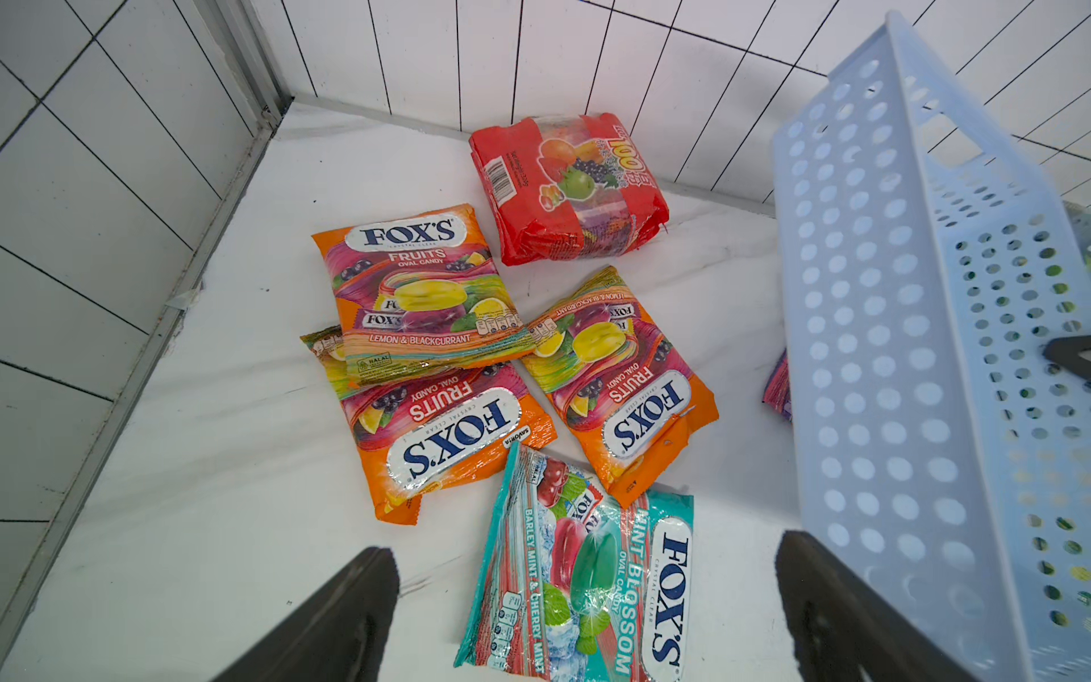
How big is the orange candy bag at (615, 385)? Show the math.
Physical size: about 15.7 cm
Edges: (554, 306), (673, 459)
Size in the image = sqrt((673 - 554)^2 + (459 - 306)^2) = 194 px
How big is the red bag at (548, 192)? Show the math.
Physical size: about 15.2 cm
Edges: (491, 206), (647, 168)
Size in the image = sqrt((647 - 491)^2 + (206 - 168)^2) = 161 px
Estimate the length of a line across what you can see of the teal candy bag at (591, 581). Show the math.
Physical size: about 15.7 cm
Edges: (484, 554), (687, 605)
Size in the image = sqrt((687 - 484)^2 + (605 - 554)^2) = 209 px
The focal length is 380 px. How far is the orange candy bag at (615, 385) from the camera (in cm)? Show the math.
Depth = focal length * physical size / size in the image = 380 * 15.7 / 194 = 30.8 cm
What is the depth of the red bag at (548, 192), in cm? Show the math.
Depth = focal length * physical size / size in the image = 380 * 15.2 / 161 = 35.9 cm
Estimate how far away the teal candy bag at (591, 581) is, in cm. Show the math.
Depth = focal length * physical size / size in the image = 380 * 15.7 / 209 = 28.5 cm
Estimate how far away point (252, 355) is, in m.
0.292
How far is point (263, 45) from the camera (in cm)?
36.3
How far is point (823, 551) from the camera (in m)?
0.072
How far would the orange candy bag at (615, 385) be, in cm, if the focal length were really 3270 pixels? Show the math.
Depth = focal length * physical size / size in the image = 3270 * 15.7 / 194 = 264.6 cm
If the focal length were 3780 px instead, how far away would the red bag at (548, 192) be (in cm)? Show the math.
Depth = focal length * physical size / size in the image = 3780 * 15.2 / 161 = 356.9 cm
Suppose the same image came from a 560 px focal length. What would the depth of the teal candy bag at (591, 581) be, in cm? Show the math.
Depth = focal length * physical size / size in the image = 560 * 15.7 / 209 = 42.1 cm
